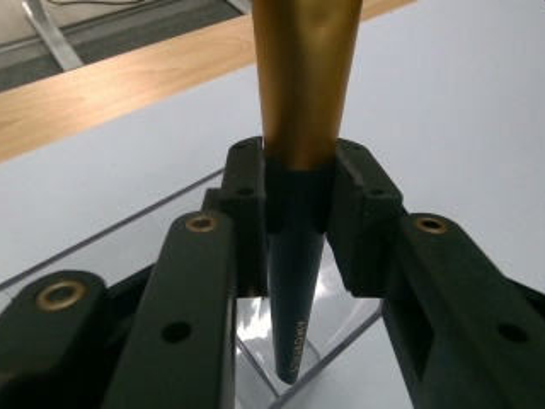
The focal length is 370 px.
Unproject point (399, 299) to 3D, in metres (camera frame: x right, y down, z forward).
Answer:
(0.028, 0.021, 0.081)

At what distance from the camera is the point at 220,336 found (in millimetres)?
53

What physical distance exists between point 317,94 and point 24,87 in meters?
0.316

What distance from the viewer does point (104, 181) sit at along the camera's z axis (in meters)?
0.233

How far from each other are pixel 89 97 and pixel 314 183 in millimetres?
274

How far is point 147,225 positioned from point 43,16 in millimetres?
1570

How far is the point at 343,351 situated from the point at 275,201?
0.115m

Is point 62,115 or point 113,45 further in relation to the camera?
point 113,45

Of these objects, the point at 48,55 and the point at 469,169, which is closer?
the point at 469,169

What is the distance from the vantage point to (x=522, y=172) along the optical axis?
0.269m

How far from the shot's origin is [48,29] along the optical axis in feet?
4.385

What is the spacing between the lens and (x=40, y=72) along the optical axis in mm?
1247

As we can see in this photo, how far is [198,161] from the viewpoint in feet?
0.819

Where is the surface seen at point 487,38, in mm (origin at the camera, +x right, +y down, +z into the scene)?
(223, -172, 378)

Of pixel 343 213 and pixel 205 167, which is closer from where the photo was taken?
pixel 343 213

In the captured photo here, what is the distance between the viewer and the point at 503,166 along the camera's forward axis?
0.889ft

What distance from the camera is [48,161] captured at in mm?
238

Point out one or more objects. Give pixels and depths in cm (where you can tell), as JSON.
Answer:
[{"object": "clear box", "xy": [339, 341]}, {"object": "brush", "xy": [300, 171], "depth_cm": 9.9}]
